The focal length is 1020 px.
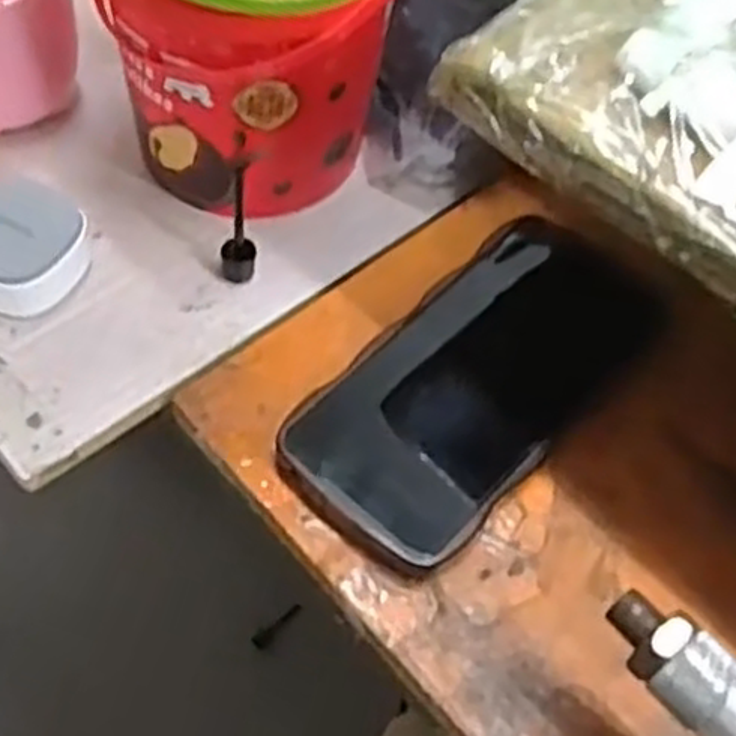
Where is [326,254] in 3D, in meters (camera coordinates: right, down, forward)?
(-0.019, -0.051, 0.456)

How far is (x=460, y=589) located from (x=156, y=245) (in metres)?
0.199

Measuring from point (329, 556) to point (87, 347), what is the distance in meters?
0.133

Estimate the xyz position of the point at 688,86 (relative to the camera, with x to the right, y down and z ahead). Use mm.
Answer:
(94, -83, 305)

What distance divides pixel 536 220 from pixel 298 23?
14.8 cm

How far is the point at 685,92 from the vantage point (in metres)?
0.305

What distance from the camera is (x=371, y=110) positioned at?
1.564 feet

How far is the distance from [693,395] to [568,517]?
80mm

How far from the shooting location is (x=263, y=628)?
107.4 centimetres

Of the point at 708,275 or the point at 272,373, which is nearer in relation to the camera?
the point at 708,275

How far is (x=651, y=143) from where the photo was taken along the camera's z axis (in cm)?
30.8

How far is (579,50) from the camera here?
0.329 metres

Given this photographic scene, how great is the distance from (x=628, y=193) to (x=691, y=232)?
0.071 ft

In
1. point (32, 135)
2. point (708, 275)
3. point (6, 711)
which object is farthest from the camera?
point (6, 711)

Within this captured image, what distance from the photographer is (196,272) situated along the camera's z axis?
0.440 metres

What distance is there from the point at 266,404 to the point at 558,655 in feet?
0.465

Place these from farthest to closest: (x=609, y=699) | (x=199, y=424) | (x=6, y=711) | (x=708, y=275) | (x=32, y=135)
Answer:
1. (x=6, y=711)
2. (x=32, y=135)
3. (x=199, y=424)
4. (x=609, y=699)
5. (x=708, y=275)

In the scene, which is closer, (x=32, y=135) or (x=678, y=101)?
(x=678, y=101)

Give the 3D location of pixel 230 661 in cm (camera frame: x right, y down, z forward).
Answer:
(-14.4, 30.4, 106.7)

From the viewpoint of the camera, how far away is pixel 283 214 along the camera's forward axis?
1.539 ft

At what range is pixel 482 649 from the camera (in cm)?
36.0

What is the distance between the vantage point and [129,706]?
41.56 inches

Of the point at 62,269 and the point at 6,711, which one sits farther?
the point at 6,711
